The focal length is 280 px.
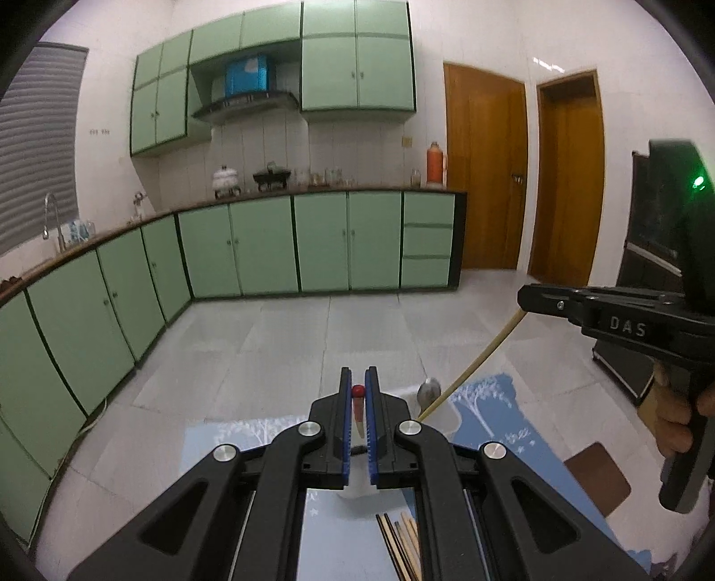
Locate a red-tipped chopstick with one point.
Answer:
[358, 396]

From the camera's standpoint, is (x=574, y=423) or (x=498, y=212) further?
(x=498, y=212)

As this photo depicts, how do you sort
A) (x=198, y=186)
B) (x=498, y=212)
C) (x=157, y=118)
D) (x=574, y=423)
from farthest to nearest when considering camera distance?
(x=498, y=212) → (x=198, y=186) → (x=157, y=118) → (x=574, y=423)

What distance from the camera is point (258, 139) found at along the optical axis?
6.298 feet

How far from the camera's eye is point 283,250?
1848 millimetres

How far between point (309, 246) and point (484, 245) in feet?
5.54

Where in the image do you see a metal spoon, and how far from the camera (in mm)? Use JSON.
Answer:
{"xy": [429, 390], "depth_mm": 309}

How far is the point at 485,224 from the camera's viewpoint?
2.34 meters

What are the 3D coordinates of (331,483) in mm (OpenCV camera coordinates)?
(-7, 51, 66)

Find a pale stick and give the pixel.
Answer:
(474,367)

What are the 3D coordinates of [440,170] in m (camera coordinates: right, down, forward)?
(0.610, -0.975, 1.762)

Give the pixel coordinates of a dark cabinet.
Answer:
(644, 254)

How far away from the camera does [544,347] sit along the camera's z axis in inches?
53.27

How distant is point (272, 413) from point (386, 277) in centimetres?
126.9

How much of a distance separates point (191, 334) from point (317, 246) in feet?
3.46

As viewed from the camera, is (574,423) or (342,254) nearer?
(574,423)

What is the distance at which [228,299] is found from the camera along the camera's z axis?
6.639 feet

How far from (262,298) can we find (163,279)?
0.78 meters

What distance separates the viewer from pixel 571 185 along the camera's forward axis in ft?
5.63

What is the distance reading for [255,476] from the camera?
0.06m

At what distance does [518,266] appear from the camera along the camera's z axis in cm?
254.1
